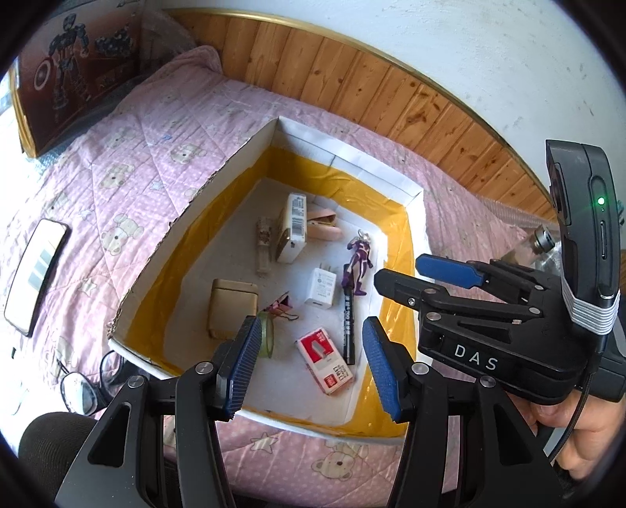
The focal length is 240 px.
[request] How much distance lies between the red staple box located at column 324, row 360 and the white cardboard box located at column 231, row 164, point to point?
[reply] 0.221 meters
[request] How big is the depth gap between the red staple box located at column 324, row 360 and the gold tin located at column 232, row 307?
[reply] 0.032 meters
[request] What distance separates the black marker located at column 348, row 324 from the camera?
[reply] 0.280 meters
